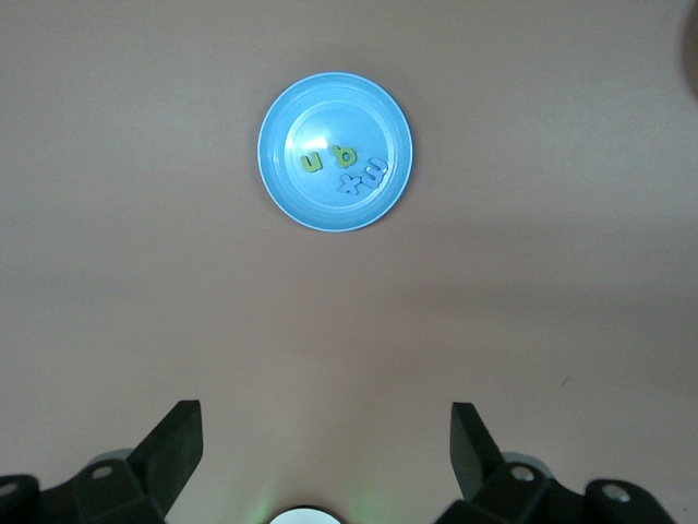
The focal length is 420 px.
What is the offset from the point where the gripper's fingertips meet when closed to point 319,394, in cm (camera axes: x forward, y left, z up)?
(48.1, 4.1, -13.3)

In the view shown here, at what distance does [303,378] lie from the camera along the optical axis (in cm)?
64.0

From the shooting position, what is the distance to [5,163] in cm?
58.1

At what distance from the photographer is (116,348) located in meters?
0.639

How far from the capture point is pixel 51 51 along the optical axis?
0.548 metres

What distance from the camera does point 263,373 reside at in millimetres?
641

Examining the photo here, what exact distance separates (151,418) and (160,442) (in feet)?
2.075

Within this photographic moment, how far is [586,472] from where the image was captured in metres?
0.660

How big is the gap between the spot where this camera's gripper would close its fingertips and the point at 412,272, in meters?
0.448

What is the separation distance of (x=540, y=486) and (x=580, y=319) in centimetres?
58.3

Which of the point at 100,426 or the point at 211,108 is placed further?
the point at 100,426

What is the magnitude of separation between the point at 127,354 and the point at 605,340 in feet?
2.346

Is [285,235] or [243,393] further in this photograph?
[243,393]

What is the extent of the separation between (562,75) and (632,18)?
0.102 m

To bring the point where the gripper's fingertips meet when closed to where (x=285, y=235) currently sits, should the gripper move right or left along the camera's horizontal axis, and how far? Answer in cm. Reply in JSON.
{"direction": "left", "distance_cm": 8.4}

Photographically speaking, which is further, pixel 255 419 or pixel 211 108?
pixel 255 419

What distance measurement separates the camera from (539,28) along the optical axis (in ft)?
1.723

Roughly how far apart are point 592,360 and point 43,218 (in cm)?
82.3

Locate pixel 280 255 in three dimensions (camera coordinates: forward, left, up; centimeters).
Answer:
(59.9, 10.1, 1.5)

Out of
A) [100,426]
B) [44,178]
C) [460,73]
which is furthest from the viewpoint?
[100,426]

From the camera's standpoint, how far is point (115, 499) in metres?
0.093

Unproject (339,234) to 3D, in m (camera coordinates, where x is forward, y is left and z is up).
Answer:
(0.590, 0.018, 0.045)

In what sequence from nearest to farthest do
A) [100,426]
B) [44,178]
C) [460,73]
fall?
[460,73] → [44,178] → [100,426]

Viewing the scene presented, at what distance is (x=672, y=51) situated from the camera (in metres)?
0.528

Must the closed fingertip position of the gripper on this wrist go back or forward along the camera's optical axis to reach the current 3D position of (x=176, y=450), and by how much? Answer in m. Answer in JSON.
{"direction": "back", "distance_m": 0.035}

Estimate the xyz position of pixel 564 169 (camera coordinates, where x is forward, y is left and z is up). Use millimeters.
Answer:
(563, -284, 130)

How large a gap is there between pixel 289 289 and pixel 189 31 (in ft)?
1.190
